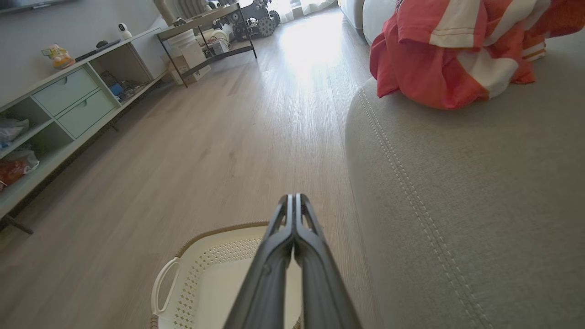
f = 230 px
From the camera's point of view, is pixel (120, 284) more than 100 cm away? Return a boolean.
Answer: false
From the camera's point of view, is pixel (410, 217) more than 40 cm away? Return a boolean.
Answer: false
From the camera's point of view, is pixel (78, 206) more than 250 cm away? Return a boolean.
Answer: false
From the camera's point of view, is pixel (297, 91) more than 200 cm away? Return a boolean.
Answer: false
